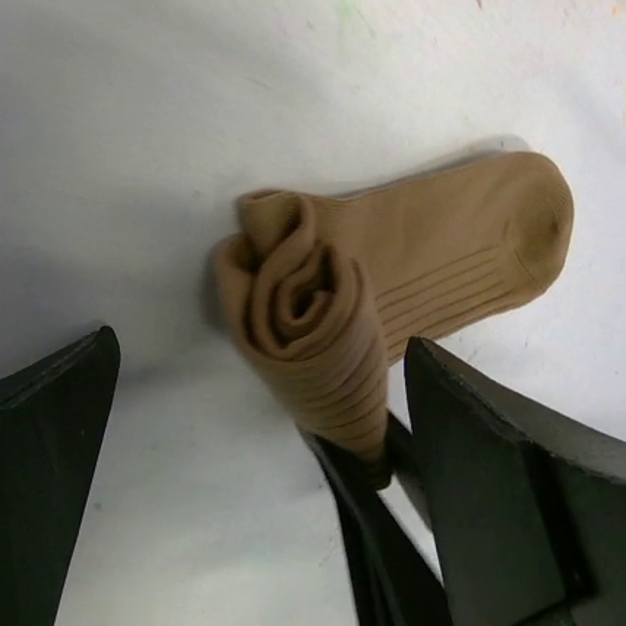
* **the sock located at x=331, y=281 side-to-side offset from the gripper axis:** 2.0 cm right
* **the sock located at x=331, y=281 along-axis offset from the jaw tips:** 2.6 cm
